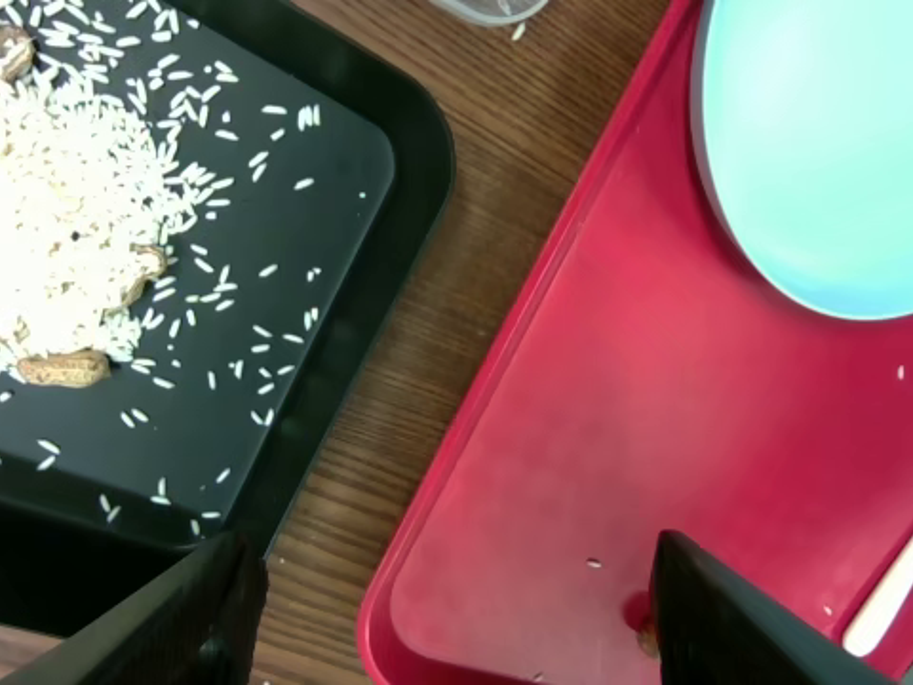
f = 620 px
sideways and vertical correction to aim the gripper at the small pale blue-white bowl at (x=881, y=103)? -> 167 mm right, 52 mm up
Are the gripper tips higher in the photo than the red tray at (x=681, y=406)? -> no
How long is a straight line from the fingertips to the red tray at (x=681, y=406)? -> 189 mm
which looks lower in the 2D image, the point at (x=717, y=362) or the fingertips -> the fingertips
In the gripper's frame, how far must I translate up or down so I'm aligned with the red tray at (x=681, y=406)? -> 65 mm down
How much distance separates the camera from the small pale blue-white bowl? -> 240 mm
